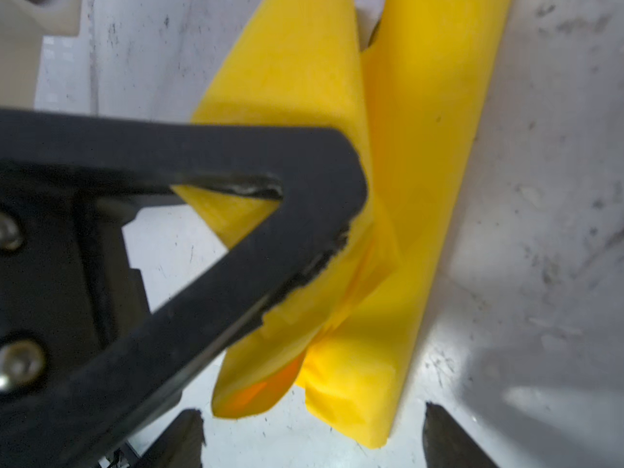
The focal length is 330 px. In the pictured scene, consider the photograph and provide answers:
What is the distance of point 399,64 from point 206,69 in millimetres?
122

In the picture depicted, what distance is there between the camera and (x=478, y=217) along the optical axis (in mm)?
92

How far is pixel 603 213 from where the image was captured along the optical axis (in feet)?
0.242

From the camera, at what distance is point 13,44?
90mm

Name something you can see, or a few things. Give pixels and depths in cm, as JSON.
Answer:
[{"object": "marble table", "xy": [602, 208], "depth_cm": 7.4}]

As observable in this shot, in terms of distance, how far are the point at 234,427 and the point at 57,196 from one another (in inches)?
7.35

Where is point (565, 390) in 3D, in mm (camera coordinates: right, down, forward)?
(64, 37, 83)

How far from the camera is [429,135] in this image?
0.288ft

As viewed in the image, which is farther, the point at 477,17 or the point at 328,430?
the point at 328,430

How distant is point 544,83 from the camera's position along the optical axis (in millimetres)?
78

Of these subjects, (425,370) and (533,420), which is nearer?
(533,420)

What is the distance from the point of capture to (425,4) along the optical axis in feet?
0.263

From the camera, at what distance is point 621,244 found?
0.072 m

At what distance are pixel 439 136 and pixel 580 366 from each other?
6.4 centimetres

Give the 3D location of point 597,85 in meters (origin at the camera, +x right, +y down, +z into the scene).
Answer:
(0.062, -0.030, 0.071)

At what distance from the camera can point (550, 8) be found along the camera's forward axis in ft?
0.246
